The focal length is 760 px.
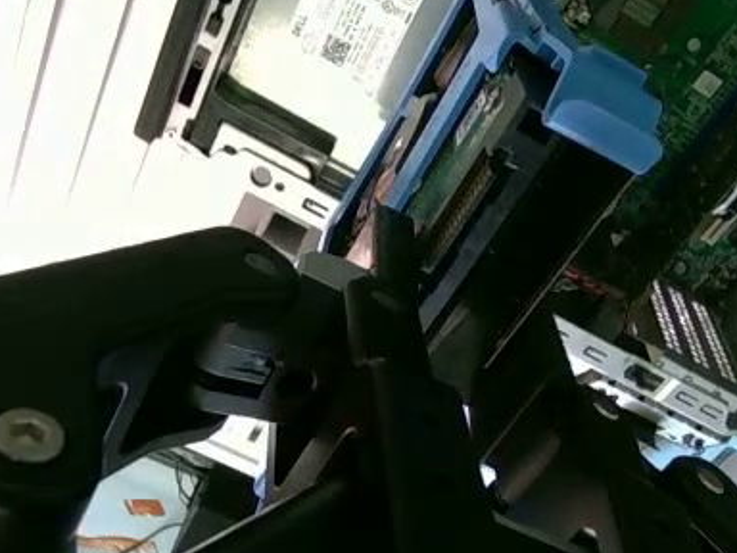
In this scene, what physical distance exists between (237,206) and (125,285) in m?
0.449

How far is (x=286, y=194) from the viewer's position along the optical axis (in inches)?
13.26

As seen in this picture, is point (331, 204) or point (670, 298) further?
point (670, 298)

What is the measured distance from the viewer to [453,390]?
97mm

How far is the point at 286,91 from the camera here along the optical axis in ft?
1.078

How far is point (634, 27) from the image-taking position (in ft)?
1.405

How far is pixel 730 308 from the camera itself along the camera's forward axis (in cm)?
48.5

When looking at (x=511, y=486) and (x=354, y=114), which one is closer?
(x=511, y=486)

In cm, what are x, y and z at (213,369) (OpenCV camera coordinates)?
(-2.2, 1.3, 10.7)

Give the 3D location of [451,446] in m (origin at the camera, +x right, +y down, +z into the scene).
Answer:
(0.010, 0.020, 0.087)

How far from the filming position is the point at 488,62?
146mm

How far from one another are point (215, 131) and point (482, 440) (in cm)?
23.2

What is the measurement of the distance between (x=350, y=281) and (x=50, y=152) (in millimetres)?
473

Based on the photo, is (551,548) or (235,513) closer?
(551,548)

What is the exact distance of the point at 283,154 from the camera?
1.078 ft

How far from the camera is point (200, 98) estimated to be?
1.064ft

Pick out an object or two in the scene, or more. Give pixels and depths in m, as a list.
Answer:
- motherboard [701,0]: 0.417 m

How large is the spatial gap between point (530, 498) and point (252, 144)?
241mm
